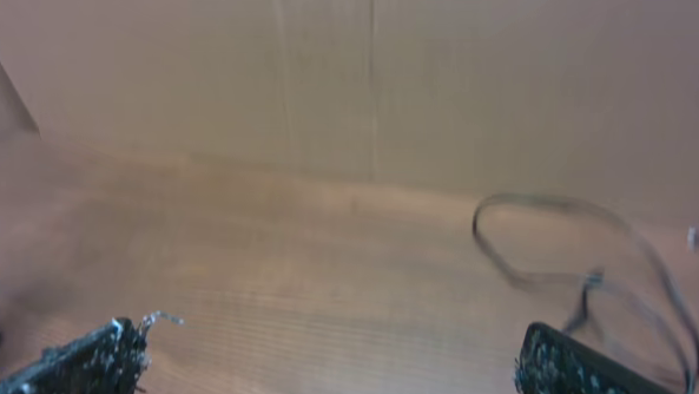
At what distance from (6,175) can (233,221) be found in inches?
21.15

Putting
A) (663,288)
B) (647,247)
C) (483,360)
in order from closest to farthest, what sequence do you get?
(483,360) < (663,288) < (647,247)

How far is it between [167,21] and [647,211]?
77.3 centimetres

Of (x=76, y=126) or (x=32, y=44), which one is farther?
(x=76, y=126)

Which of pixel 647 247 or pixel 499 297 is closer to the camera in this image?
pixel 499 297

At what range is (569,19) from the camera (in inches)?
17.39

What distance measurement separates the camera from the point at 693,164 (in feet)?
1.611

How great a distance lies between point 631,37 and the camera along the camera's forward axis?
0.434m

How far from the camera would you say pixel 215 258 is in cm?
53.0

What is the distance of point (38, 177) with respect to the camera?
0.726 m

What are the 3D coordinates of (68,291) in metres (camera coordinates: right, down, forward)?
(-0.376, 0.127, 0.495)

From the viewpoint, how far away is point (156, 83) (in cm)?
68.4

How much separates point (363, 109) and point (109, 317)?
446mm

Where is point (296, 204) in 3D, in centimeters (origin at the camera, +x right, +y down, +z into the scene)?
(-8.6, 1.3, 61.9)

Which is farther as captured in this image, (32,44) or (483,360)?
(32,44)

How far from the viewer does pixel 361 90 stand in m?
0.571

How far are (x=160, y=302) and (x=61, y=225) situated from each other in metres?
0.278

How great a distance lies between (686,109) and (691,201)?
0.448 feet

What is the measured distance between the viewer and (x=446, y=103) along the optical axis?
54.4cm

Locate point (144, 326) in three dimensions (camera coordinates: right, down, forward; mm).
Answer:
(-247, 155, 448)

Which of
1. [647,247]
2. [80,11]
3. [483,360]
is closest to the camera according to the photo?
[483,360]

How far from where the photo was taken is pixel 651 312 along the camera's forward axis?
0.436 metres

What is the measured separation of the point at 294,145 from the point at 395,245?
263mm
